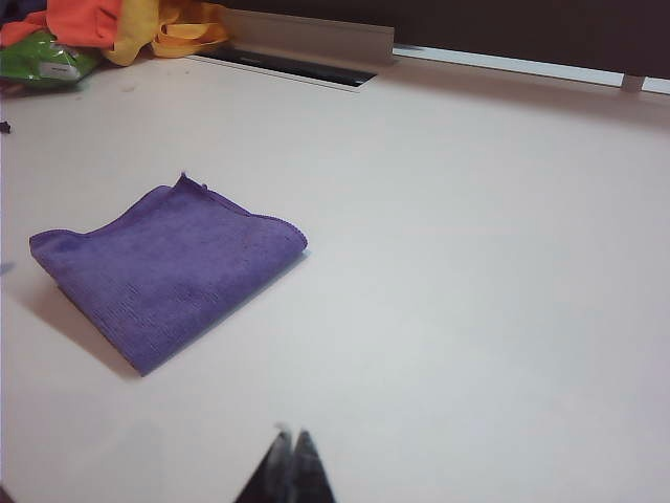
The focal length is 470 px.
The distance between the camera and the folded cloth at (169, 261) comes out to 0.37 meters.
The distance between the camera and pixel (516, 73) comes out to 0.67 meters.
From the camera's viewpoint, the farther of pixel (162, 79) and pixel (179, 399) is pixel (162, 79).
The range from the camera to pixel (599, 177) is 0.45 meters.
